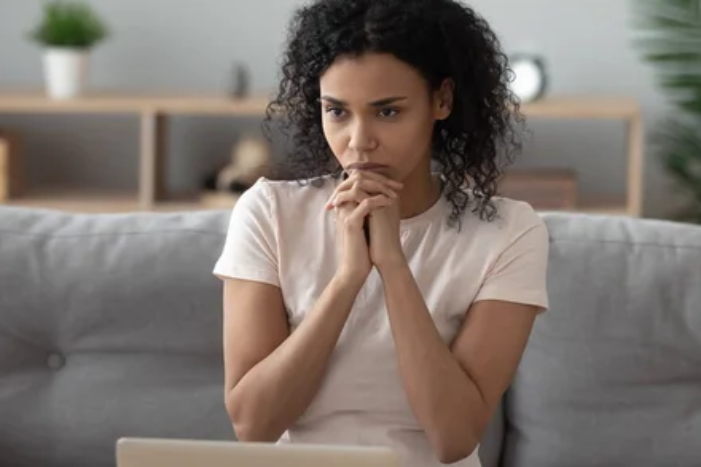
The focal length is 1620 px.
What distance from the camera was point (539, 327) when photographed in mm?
2384

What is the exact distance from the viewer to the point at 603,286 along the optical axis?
2.36 metres

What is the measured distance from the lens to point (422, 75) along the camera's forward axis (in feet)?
6.27

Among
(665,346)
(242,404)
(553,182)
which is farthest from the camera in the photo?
(553,182)

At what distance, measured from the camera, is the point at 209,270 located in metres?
2.37

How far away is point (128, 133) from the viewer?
4.53m

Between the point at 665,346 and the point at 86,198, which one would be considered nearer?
the point at 665,346

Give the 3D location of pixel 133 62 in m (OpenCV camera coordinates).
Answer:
(-0.60, -0.47, 4.47)

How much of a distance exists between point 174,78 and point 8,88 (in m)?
0.45

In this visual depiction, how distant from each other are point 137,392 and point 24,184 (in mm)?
2251

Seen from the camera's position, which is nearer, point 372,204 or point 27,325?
point 372,204

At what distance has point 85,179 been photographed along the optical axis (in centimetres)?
453

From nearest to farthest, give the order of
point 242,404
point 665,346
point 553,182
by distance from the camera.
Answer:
1. point 242,404
2. point 665,346
3. point 553,182

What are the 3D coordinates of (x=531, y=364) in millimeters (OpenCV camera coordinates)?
(266, 192, 2385)

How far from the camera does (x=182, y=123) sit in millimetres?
4489

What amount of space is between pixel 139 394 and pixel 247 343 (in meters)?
0.50

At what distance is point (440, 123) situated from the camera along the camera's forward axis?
2.01m

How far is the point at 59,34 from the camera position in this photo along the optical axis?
4202 millimetres

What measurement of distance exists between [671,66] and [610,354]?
6.75ft

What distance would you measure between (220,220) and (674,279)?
2.22 feet

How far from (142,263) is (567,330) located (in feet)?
2.06

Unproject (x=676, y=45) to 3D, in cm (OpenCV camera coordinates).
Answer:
(84, -49, 418)
